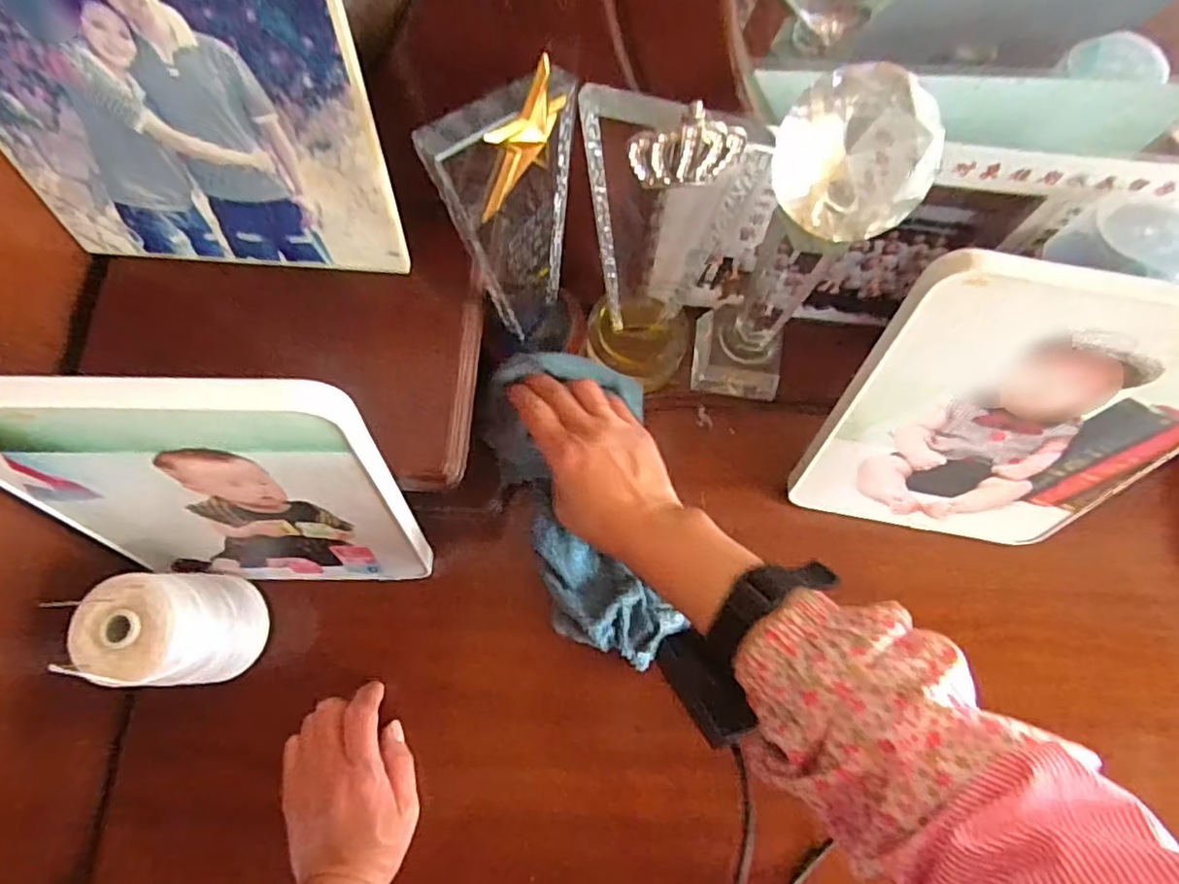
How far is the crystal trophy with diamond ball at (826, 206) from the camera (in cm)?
42.3
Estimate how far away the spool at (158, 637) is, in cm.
42.1
